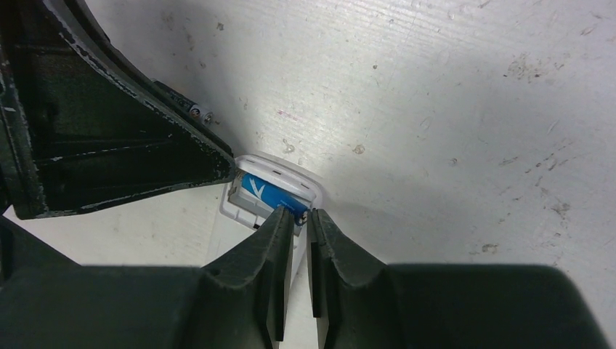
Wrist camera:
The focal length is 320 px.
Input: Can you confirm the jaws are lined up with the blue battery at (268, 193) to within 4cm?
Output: yes
